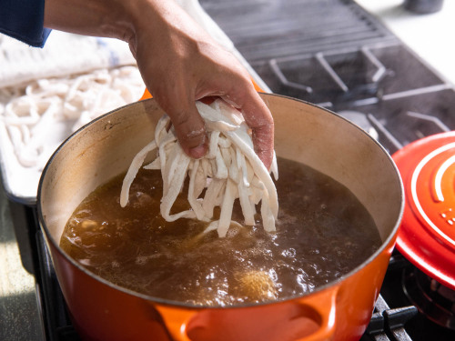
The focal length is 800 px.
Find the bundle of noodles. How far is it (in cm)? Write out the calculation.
Pixel: (211, 171)
Edges: (142, 149), (277, 196)
Span in pixels = √((277 − 142)² + (196 − 149)²) = 143 px
Real span ≈ 11.9 cm
Depth = focal length × real span ÷ span in pixels = 800 × 11.9 ÷ 143 = 66.6 cm
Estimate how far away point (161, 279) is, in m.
0.616
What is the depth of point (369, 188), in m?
0.686
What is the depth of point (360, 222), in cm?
68.2
